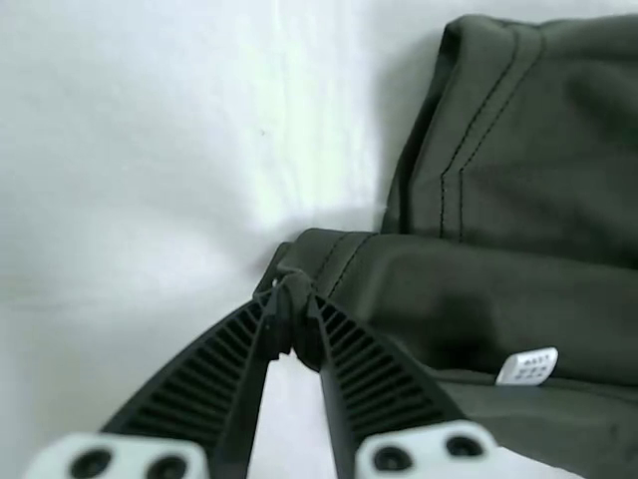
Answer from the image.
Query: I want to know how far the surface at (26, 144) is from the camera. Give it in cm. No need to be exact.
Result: 14
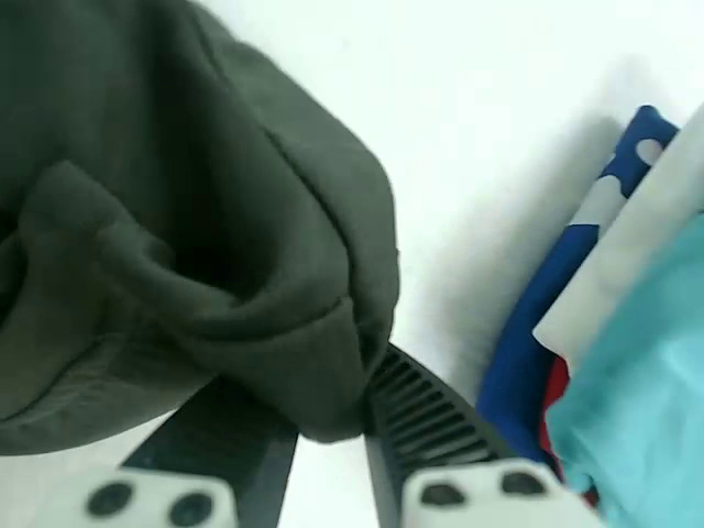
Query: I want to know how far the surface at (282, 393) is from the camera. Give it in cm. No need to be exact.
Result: 11
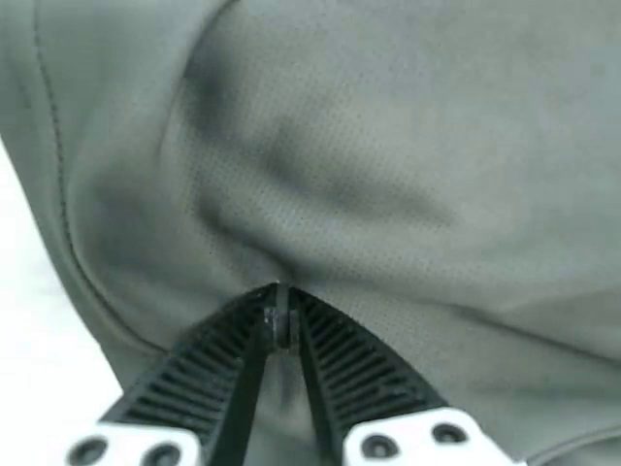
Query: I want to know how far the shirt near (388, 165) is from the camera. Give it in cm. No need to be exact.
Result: 11
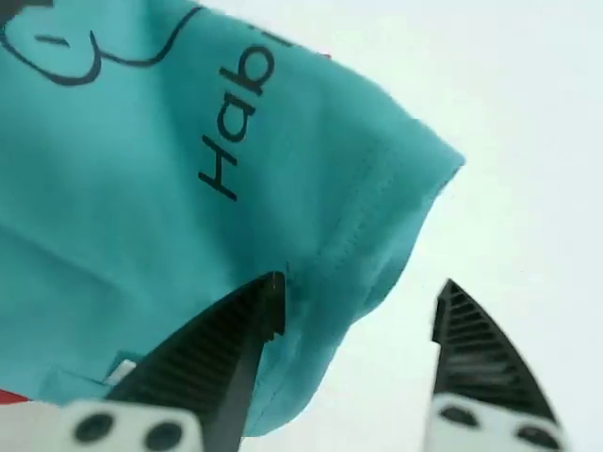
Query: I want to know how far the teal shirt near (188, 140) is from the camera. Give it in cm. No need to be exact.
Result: 16
